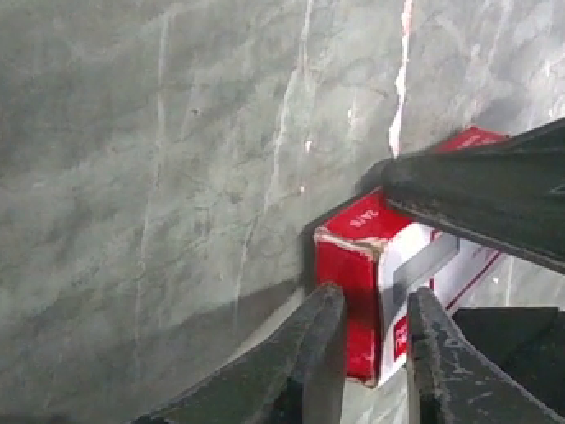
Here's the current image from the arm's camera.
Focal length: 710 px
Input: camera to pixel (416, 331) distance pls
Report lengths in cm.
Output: 11.1
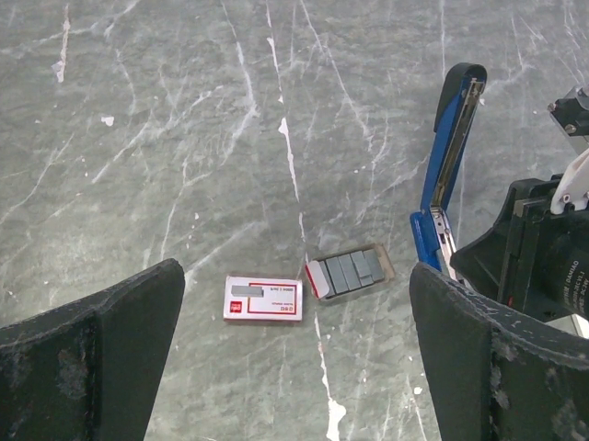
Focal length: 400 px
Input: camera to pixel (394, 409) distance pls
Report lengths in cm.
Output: 35.2
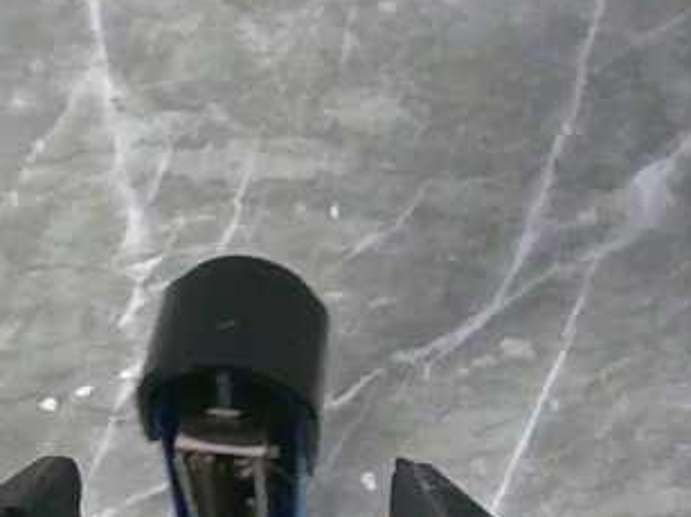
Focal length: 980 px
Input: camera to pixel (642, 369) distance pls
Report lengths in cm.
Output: 27.1
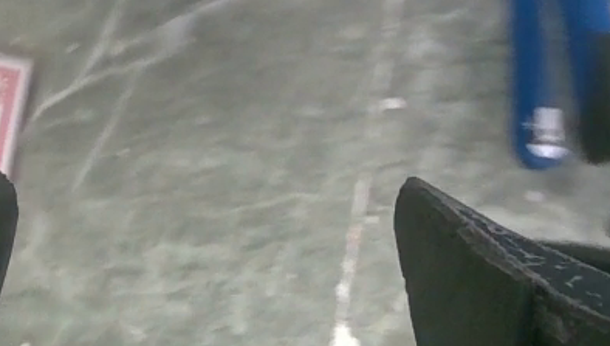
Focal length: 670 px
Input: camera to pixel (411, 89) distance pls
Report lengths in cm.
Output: 35.8
